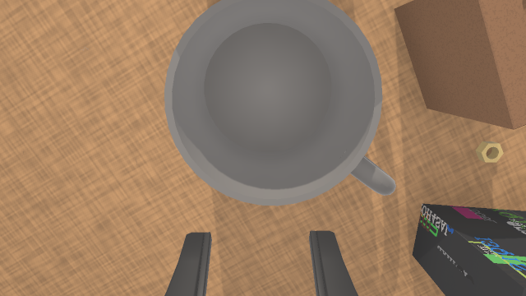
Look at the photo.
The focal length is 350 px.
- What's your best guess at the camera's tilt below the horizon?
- 77 degrees.
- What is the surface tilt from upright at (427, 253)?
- 0 degrees.
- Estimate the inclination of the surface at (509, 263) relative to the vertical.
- 0 degrees.
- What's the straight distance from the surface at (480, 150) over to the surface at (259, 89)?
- 151 mm.
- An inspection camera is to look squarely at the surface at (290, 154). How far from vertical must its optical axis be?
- 90 degrees.
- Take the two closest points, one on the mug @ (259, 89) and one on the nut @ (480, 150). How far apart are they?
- 82 mm.
